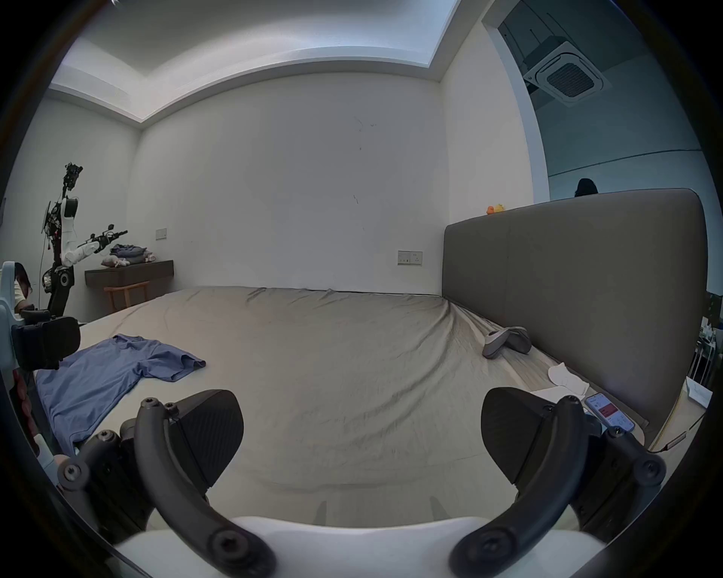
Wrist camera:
Input: Along the viewing direction, how far away is point x=439, y=400 in millimeters? Digits only.
Output: 387
Input: Taking 260 mm as the threshold, is point x=538, y=378 beyond it from the camera? True or false?
Output: true
Input: What's the depth to point x=526, y=288 in millimeters? Digits only.
Output: 607
Input: How far away does point x=427, y=145 sit from the point where this was shot in millimeters? Digits only.
Output: 1312
